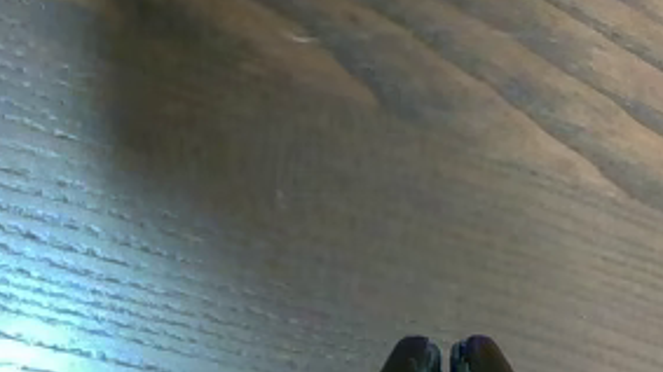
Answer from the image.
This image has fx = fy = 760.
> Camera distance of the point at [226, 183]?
Close to 183 millimetres.
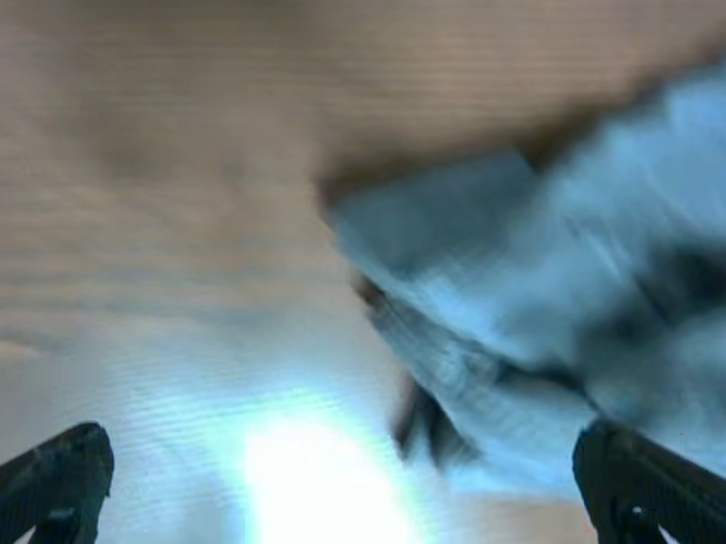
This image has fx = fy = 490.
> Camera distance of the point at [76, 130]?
Close to 207 millimetres.
